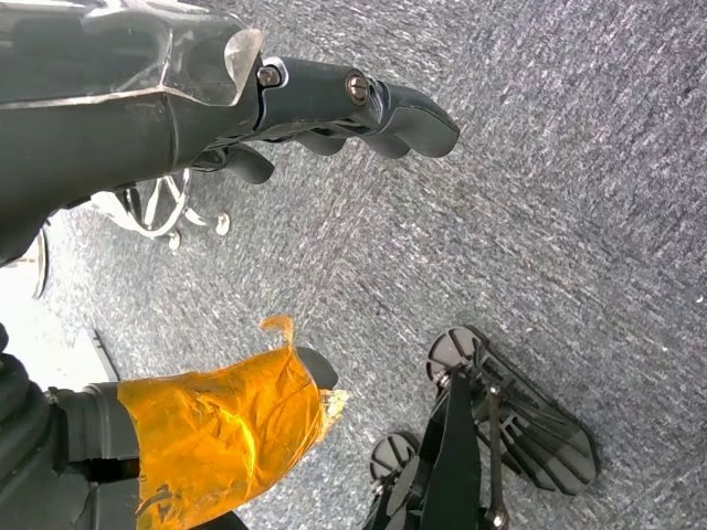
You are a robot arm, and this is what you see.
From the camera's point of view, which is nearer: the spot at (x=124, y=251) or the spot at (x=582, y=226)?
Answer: spot at (x=582, y=226)
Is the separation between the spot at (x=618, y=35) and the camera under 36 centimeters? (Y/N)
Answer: N
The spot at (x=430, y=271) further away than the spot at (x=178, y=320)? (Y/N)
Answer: N
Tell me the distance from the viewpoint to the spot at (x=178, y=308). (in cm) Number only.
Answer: 97.5
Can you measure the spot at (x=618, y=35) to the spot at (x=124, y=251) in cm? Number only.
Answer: 107.3
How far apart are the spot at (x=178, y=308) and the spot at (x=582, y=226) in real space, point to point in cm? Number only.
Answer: 78.2
